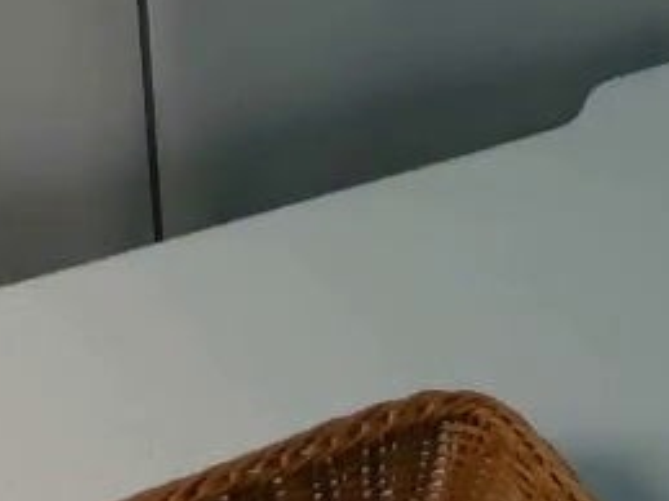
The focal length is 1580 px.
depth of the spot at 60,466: 70cm.
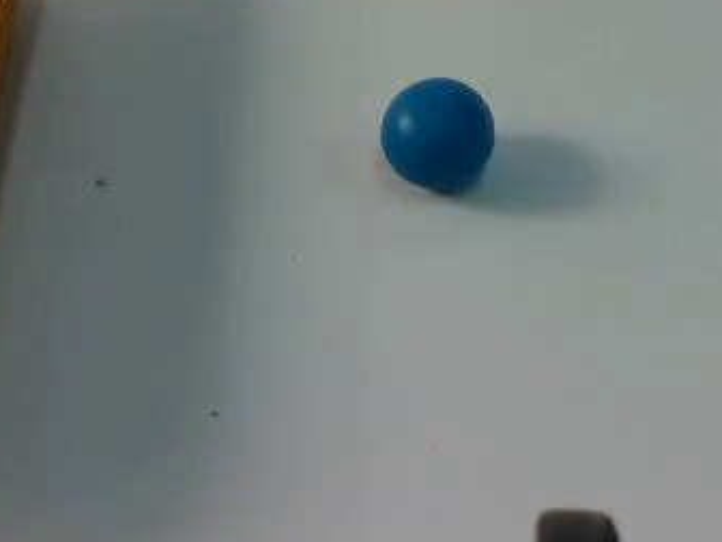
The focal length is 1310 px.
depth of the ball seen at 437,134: 49cm.
